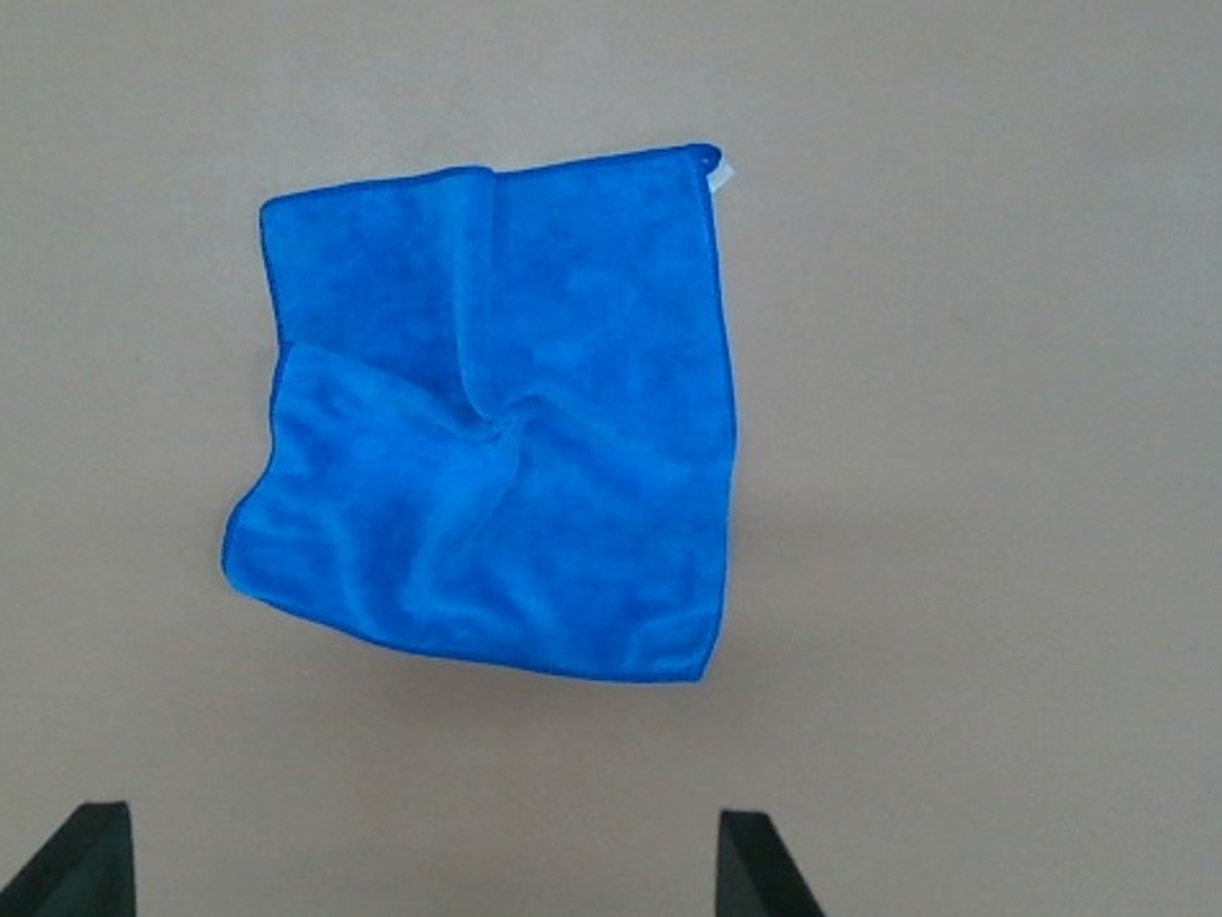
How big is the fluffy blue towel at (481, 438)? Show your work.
True size ≈ 26.5 cm
Edges: (466, 659), (501, 174)
Size in the image = √((501 - 466)² + (659 - 174)²) = 486 px
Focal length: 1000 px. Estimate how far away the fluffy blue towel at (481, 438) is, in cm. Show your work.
Distance from the camera = focal length × true size / size in the image = 1000 × 26.5 / 486 = 54.5 cm
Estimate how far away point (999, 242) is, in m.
0.530
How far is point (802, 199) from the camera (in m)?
0.528
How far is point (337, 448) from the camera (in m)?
0.543
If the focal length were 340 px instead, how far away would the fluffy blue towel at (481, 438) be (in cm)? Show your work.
Distance from the camera = focal length × true size / size in the image = 340 × 26.5 / 486 = 18.5 cm
